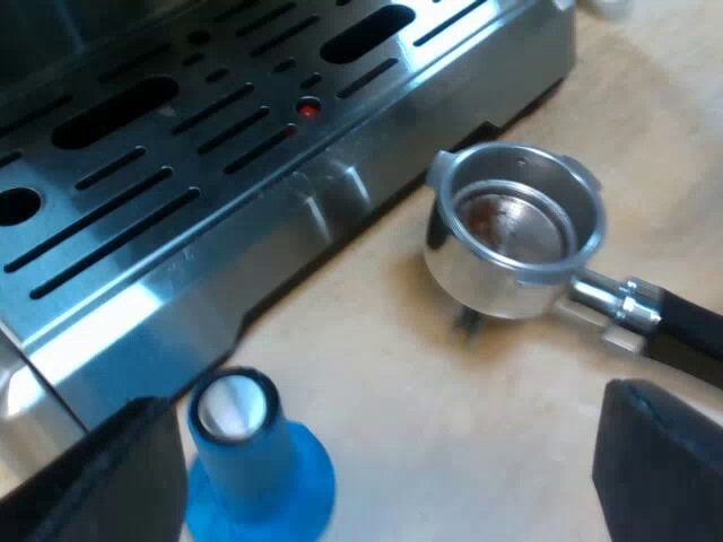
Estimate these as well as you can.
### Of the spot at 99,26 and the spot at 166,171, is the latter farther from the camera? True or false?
false

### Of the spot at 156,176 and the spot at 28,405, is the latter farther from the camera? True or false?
false

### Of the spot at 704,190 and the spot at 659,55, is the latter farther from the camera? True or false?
true

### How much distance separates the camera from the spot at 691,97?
approximately 378 mm

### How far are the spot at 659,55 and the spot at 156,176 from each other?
approximately 302 mm

